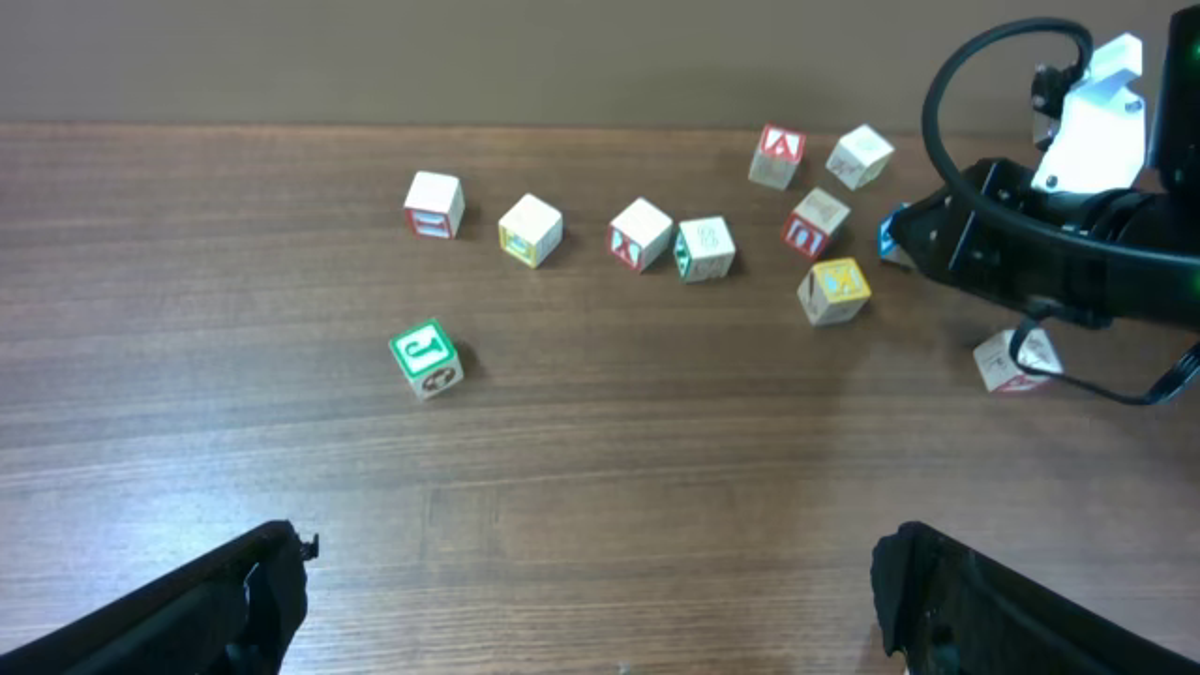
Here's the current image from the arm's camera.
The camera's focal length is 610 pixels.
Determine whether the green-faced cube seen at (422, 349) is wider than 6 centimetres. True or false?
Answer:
False.
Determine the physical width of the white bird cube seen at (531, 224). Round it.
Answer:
4 centimetres.
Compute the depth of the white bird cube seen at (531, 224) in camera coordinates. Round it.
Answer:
39 centimetres.
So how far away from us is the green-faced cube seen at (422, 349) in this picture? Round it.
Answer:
35 centimetres.
